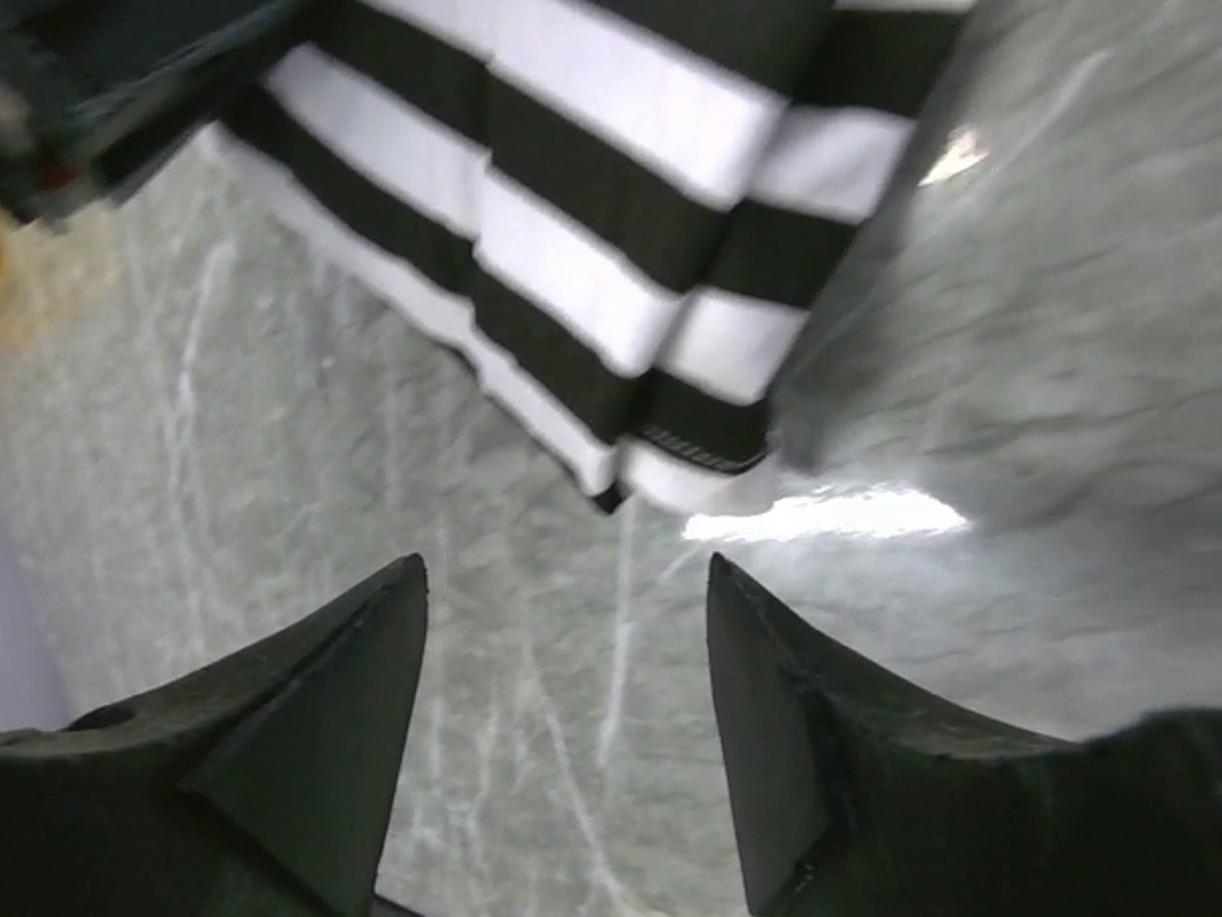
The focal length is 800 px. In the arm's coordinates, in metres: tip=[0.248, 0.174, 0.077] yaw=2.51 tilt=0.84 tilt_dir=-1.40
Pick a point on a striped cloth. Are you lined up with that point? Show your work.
Striped cloth: at (613, 196)
Spot straight below the gripper: (690, 512)
Gap right in the image ~ -0.012 m
Gap up in the image ~ 0.067 m
Image right, in the arm's axes = (cos(yaw), sin(yaw)) = (cos(2.51), sin(2.51)) = (-0.807, 0.590)
Image up, in the arm's axes = (-sin(yaw), cos(yaw)) = (-0.590, -0.807)
Move = gap right * image right + gap up * image up = -0.012 * (-0.807, 0.590) + 0.067 * (-0.590, -0.807) = (-0.030, -0.061) m
Target = tip + move = (0.248, 0.174) + (-0.030, -0.061) = (0.218, 0.113) m
Length of the move = sqrt((-0.030)**2 + (-0.061)**2) = 0.068 m
Lined up (within 0.02 m)? 0.068 >= 0.02, so no
